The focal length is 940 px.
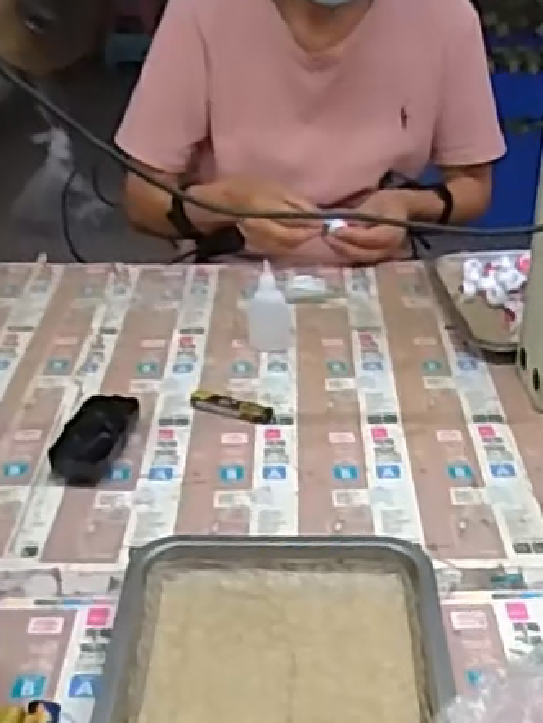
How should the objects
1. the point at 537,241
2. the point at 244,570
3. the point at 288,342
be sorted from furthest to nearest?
the point at 288,342, the point at 537,241, the point at 244,570

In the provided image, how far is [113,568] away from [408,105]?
83.6 centimetres

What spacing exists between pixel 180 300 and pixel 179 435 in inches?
12.03

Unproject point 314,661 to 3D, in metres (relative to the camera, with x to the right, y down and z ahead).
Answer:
(0.028, 0.192, 0.583)

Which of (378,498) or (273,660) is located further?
(378,498)

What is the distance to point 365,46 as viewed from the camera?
4.073ft

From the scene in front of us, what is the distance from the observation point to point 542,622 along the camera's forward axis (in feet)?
2.01

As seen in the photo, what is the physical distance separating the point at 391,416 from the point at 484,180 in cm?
58.4

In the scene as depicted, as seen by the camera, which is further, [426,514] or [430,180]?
[430,180]

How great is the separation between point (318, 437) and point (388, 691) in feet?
1.03

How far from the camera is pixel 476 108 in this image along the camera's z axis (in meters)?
1.30

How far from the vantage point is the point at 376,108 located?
4.197 feet

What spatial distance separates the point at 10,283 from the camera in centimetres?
118.3

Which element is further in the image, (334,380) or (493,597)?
(334,380)

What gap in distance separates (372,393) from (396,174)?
1.695ft

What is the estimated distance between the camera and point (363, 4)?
123.4 centimetres

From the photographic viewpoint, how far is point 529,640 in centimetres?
59.8

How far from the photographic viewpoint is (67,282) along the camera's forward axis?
1.18m

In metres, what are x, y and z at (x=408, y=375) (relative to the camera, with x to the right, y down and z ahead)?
(0.137, 0.015, 0.941)

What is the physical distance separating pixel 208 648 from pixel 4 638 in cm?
14.2

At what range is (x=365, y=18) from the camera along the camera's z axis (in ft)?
4.05

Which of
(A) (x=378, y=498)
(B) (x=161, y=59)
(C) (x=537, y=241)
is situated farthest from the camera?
(B) (x=161, y=59)

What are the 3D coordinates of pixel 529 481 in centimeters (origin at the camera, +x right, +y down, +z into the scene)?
(21.4, 10.0, 77.1)
